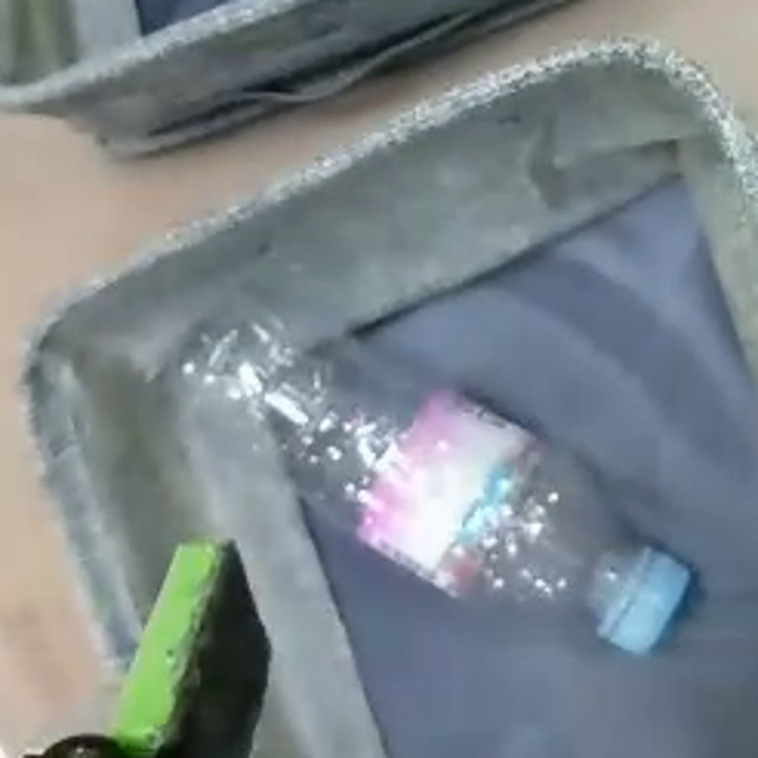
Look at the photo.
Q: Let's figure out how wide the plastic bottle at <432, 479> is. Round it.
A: Somewhere near 5 centimetres.
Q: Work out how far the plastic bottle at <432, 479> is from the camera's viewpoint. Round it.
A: 31 centimetres from the camera.
